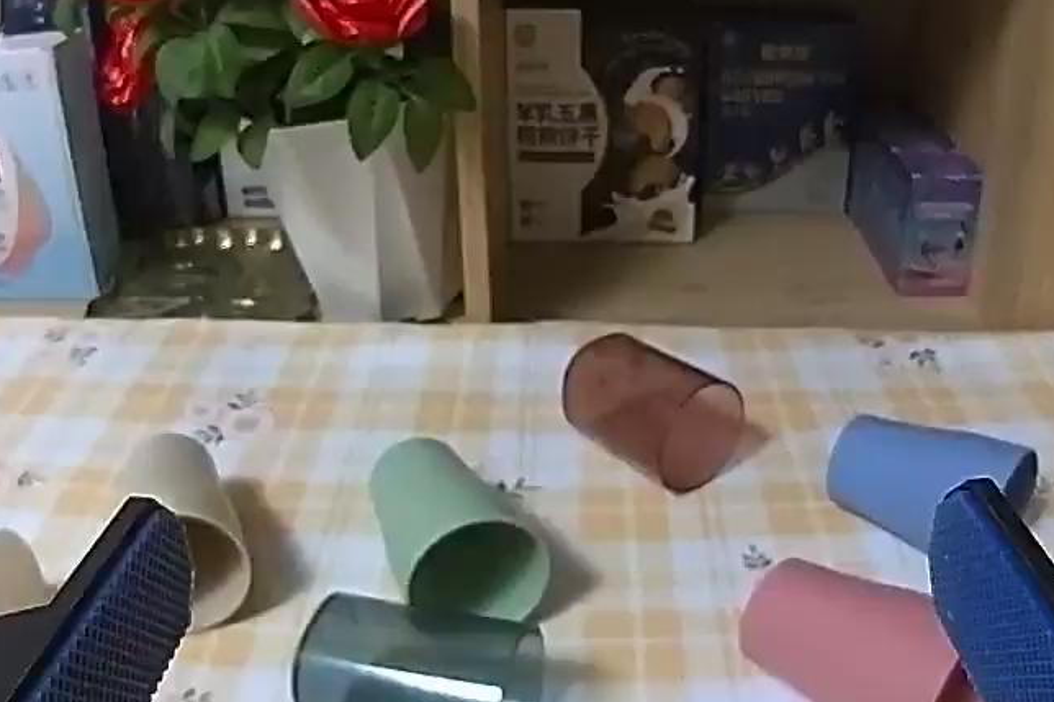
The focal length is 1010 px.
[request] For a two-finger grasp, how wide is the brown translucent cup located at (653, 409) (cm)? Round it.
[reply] 7 cm
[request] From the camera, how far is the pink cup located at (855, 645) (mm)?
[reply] 385 mm
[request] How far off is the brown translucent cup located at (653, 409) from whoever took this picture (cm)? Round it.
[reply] 56 cm
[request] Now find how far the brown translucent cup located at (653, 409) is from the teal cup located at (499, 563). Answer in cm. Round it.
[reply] 13 cm
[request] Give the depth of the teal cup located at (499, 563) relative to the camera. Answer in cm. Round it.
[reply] 49 cm
